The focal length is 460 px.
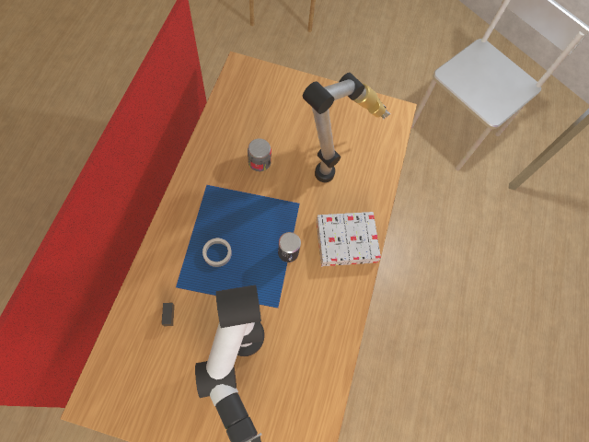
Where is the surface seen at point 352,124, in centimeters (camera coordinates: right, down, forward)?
(23.3, -38.9, 186.4)

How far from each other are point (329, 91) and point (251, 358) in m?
0.86

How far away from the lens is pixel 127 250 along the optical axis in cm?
193.9

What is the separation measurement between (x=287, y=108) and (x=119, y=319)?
101.6 cm

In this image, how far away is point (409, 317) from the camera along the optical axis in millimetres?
2348

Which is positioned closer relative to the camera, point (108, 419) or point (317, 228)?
point (108, 419)

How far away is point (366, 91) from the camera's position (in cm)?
149.0

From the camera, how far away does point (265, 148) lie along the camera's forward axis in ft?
5.49

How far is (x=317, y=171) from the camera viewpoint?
1730mm

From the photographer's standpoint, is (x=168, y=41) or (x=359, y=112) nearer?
(x=168, y=41)

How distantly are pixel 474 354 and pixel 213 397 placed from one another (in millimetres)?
1514

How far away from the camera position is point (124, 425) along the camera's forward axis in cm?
139.3

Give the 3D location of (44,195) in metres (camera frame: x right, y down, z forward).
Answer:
(-1.336, -0.135, 2.483)

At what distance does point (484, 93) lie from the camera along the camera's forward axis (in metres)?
2.35

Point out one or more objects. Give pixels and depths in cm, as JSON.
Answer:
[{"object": "box", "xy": [347, 238], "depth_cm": 161.4}, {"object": "block", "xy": [167, 314], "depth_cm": 149.0}, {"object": "can", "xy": [289, 247], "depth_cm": 152.8}]

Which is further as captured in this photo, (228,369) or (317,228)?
(317,228)

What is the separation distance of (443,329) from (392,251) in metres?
0.47

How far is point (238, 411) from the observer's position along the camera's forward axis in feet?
4.17
